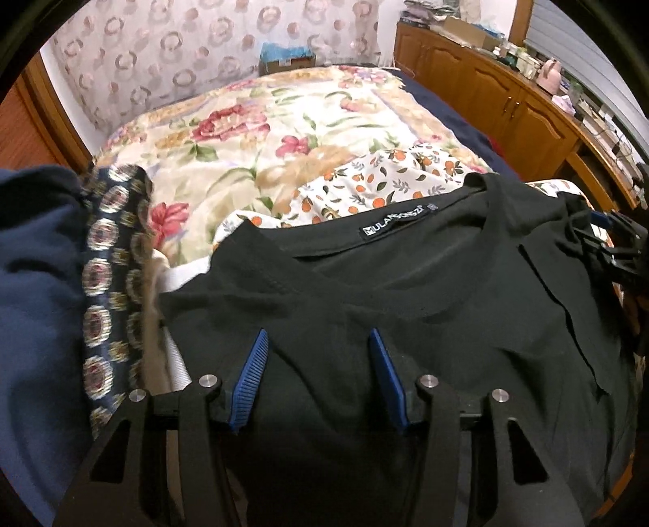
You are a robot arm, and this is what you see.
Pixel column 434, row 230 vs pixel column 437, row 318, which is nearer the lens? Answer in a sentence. Looking at pixel column 434, row 230 and pixel column 437, row 318, what sits nearer the lens is pixel column 437, row 318.
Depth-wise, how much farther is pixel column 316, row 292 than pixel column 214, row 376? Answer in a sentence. Compared with pixel column 214, row 376, pixel column 316, row 292 is farther from the lens by 5.0 cm.
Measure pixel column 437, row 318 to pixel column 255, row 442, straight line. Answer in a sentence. The estimated distance from pixel column 255, row 442 to pixel column 437, row 318 is 10.9 cm.
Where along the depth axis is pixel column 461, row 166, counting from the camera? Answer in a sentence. Looking through the camera, pixel column 461, row 166 is about 50.8 cm away.
